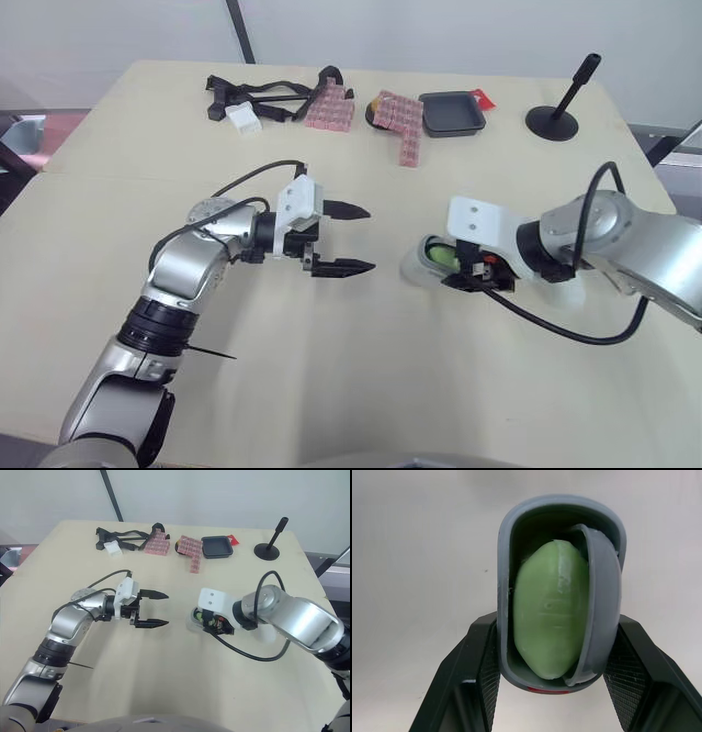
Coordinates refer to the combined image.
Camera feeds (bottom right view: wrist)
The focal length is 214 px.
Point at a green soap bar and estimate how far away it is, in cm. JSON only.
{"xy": [551, 609], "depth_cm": 6.2}
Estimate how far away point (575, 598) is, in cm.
6.1
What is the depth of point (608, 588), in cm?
6.0
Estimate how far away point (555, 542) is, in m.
0.063
